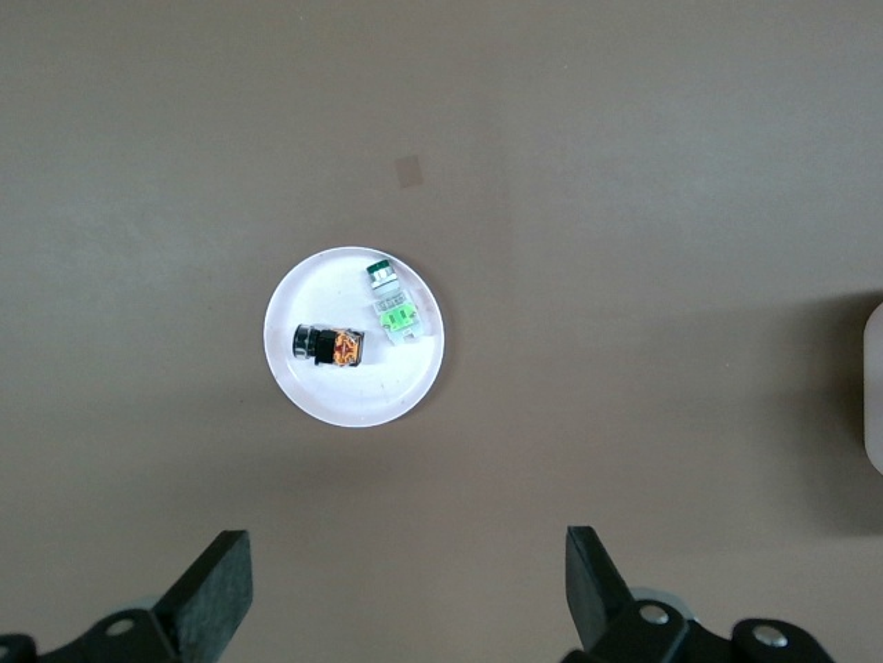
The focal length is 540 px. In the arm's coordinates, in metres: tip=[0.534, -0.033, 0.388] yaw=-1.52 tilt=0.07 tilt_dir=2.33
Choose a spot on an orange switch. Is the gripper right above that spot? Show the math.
Orange switch: at (329, 344)
Where the gripper would land: (457, 345)
Gap right in the image ≈ -0.127 m
Gap up in the image ≈ 0.007 m
Image right, in the arm's axes = (cos(yaw), sin(yaw)) = (cos(-1.52), sin(-1.52)) = (0.051, -0.999)
Image up, in the arm's axes = (-sin(yaw), cos(yaw)) = (0.999, 0.051)
Move = gap right × image right + gap up × image up = -0.127 × (0.051, -0.999) + 0.007 × (0.999, 0.051) = (0.001, 0.127) m
New position = tip + move = (0.534, -0.033) + (0.001, 0.127) = (0.535, 0.094) m
Length of the move = √(0.001² + 0.127²) = 0.127 m
Lined up (within 0.02 m)? 0.127 ≥ 0.02, so no
